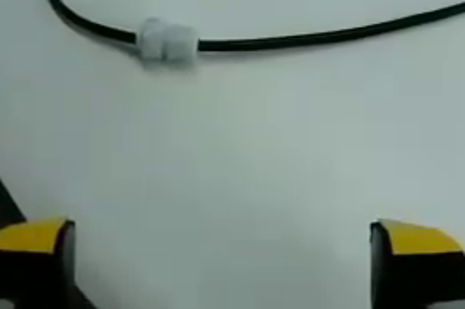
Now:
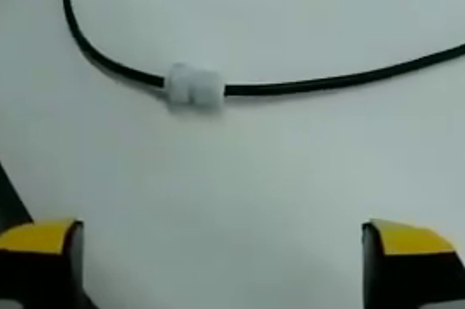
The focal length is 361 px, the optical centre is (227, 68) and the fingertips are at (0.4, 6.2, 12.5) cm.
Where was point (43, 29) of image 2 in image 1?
out of view
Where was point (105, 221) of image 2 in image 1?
[88, 197]
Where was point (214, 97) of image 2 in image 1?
[187, 52]
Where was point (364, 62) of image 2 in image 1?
[344, 21]
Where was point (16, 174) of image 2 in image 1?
out of view
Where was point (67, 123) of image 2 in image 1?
[40, 86]
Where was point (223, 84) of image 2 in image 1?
[196, 39]
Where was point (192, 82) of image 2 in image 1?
[165, 38]
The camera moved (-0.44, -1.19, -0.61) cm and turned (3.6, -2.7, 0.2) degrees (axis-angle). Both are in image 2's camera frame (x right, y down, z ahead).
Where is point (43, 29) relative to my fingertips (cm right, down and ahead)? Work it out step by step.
Match in image 1: out of view, so can't triangulate
Depth by eye: about 25.4 cm
Right of the camera: about -14.3 cm
Down from the camera: about -3.0 cm
Offset = (right, down, depth) - fingertips = (-14.3, -3.0, 25.4) - (0.4, 6.2, 12.5) = (-14.7, -9.2, 12.9) cm
Is that point where the fingertips would close? no
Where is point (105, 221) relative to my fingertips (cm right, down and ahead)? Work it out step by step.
Match in image 1: (88, 197)
Lens distortion: too large to triangulate
Depth by eye: about 17.6 cm
Right of the camera: about -6.7 cm
Down from the camera: about 8.4 cm
Offset = (right, down, depth) - fingertips = (-6.7, 8.4, 17.6) - (0.4, 6.2, 12.5) = (-7.1, 2.2, 5.1) cm
Is that point where the fingertips would close? no
